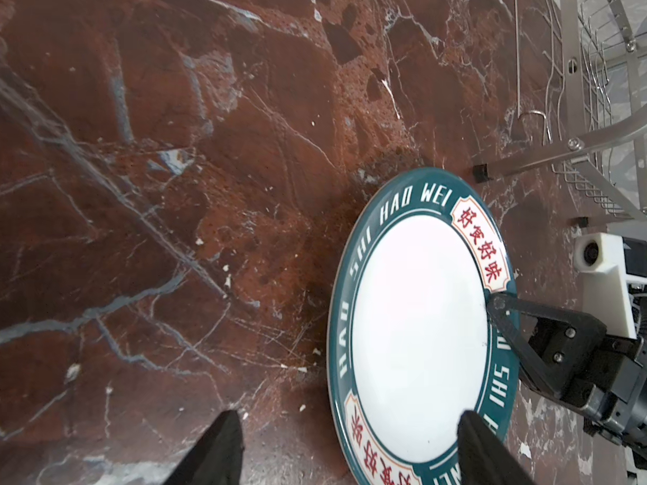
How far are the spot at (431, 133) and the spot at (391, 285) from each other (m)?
0.124
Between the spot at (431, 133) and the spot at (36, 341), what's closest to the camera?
spot at (36, 341)
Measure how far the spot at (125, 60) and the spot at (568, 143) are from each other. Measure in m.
0.276
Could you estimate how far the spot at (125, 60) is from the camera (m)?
0.143
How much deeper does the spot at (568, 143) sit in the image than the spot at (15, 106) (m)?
0.121
